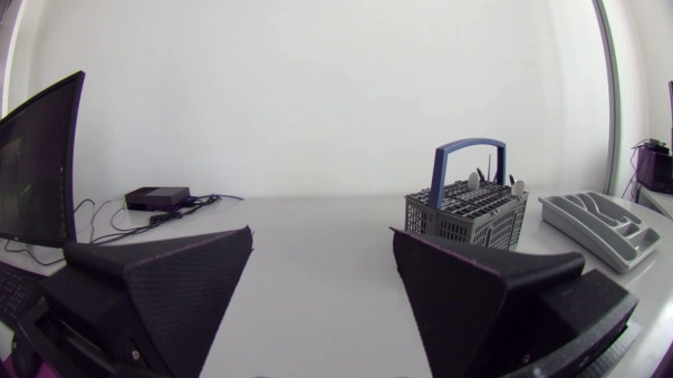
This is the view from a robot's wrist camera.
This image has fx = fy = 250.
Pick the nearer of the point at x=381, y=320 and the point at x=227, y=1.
The point at x=381, y=320 is closer.
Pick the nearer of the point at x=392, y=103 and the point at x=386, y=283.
The point at x=386, y=283 is closer.
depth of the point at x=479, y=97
Looks like 72.7 centimetres.
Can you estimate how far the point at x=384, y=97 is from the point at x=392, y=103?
Best guess: 3.0 centimetres.
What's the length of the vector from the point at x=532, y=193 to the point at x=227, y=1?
~128.5 centimetres
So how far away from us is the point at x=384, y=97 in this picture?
About 73.5 centimetres from the camera.
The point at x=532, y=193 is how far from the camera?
Somewhere near 72.0 centimetres.
